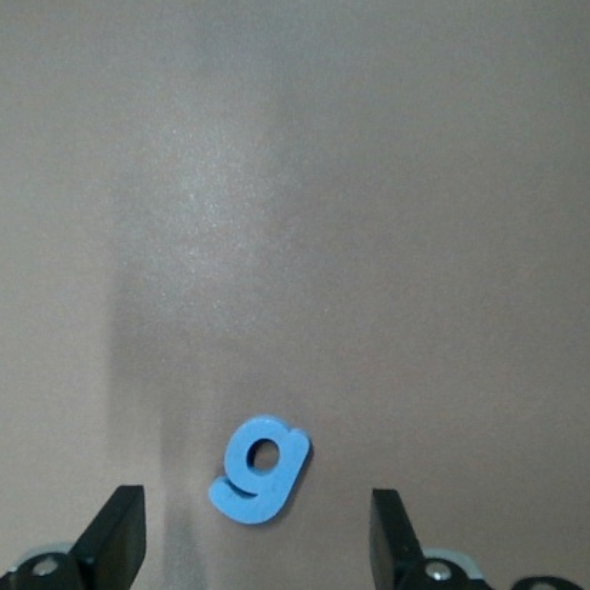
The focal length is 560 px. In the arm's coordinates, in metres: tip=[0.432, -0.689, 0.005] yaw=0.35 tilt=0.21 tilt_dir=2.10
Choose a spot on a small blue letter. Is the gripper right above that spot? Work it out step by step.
Small blue letter: at (250, 495)
Spot straight below the gripper: (258, 523)
Error right in the image ≈ -0.004 m
Error up in the image ≈ 0.008 m
Image right, in the arm's axes = (cos(yaw), sin(yaw)) = (cos(0.35), sin(0.35)) = (0.939, 0.343)
Image up, in the arm's axes = (-sin(yaw), cos(yaw)) = (-0.343, 0.939)
Move = error right * image right + error up * image up = -0.004 * (0.939, 0.343) + 0.008 * (-0.343, 0.939) = (-0.007, 0.006) m
New position = tip + move = (0.432, -0.689) + (-0.007, 0.006) = (0.425, -0.683) m
Length of the move = sqrt((-0.007)^2 + 0.006^2) = 0.009 m
Lined up (within 0.02 m)? 0.009 < 0.02, so yes
